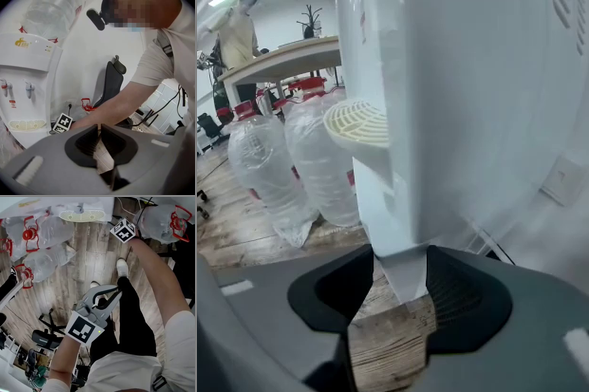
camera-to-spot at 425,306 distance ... 13.6 inches
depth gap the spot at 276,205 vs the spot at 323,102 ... 7.4 inches
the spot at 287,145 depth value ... 14.3 inches
